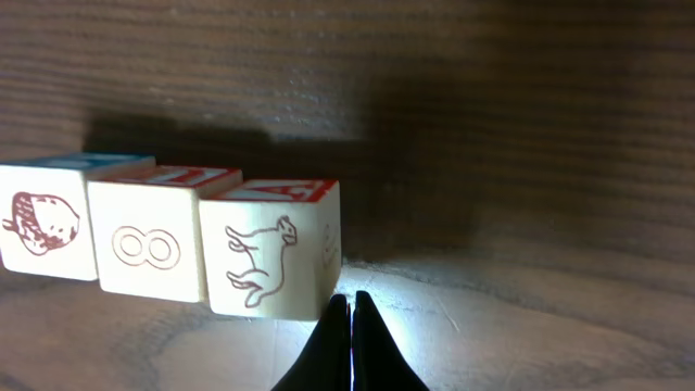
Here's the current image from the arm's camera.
Estimate how far the spot at pixel (303, 186) lies from the spot at pixel (509, 175) in the physical scene.
A: 2.3 inches
B: 4.2 inches
-> A
Quick sanity check: the spot at pixel (129, 121) more than 10 inches out from the camera?
A: Yes
B: No
-> B
Work out whether the spot at pixel (123, 344) or the spot at pixel (262, 68) is the more distant one.
A: the spot at pixel (123, 344)
B: the spot at pixel (262, 68)
-> A
How far from the camera would you say the spot at pixel (509, 175) is?
A: 7.6 inches
B: 1.0 inches
C: 3.9 inches
D: 2.0 inches
-> C
How long would a straight line from the spot at pixel (555, 280) to the spot at pixel (25, 312) be?
A: 7.7 inches
B: 50.3 inches
C: 26.9 inches
D: 14.3 inches
-> A
Which of the two, the spot at pixel (25, 312) or the spot at pixel (303, 186), is further from the camera?
A: the spot at pixel (303, 186)
B: the spot at pixel (25, 312)
-> B
Report the depth value at the spot at pixel (555, 280).
A: 2.0 inches
B: 4.1 inches
C: 1.0 inches
-> B
